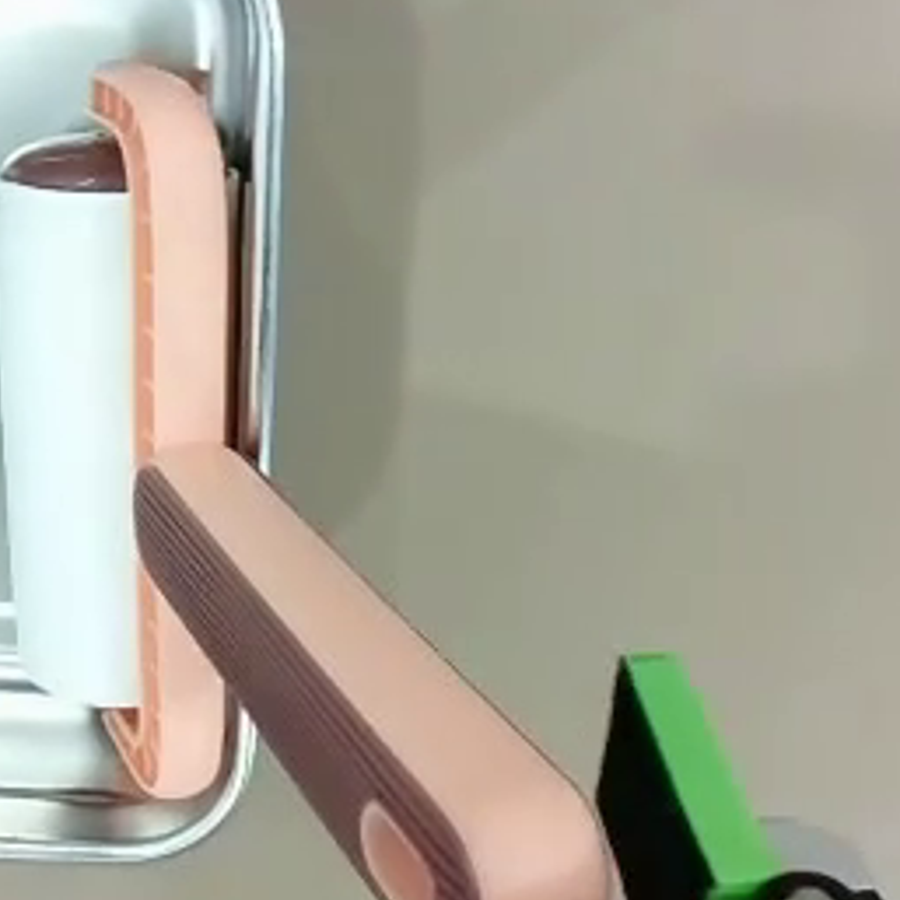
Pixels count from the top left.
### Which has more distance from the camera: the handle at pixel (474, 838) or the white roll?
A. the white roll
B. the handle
A.

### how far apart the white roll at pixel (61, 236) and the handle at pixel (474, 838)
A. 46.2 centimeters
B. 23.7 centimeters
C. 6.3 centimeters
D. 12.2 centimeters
D.

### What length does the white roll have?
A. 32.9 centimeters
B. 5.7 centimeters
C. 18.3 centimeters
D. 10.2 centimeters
D.

